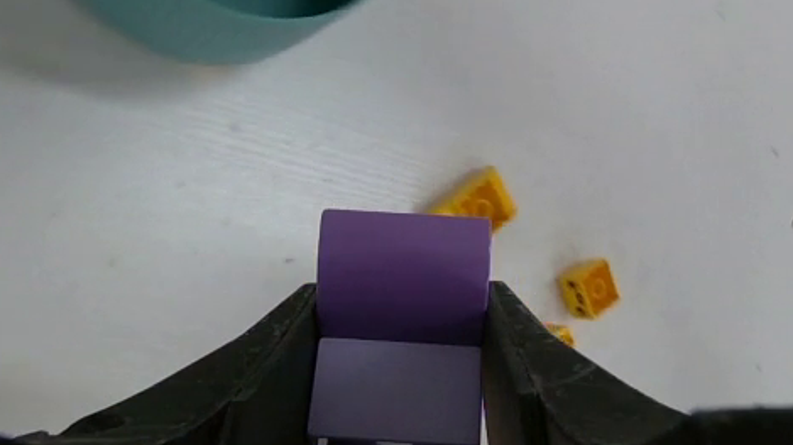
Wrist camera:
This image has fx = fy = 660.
Give your best guess for how wide the purple brick seen at (399,276) is. Tell me briefly.

Best guess: 3.2 centimeters.

